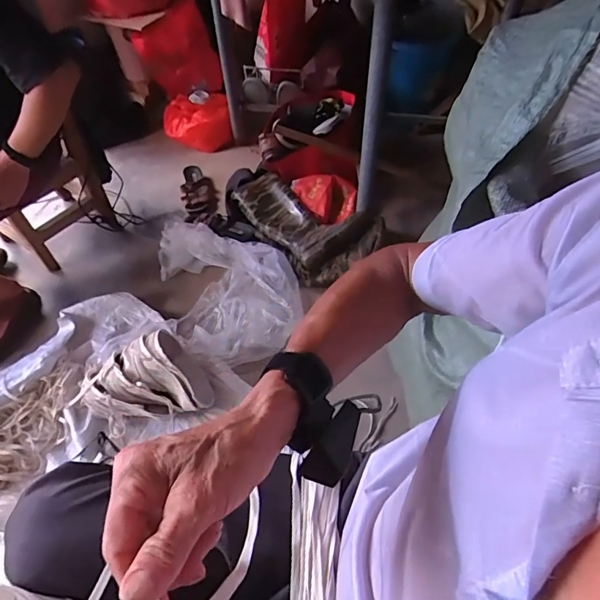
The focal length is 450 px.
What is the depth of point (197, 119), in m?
1.651
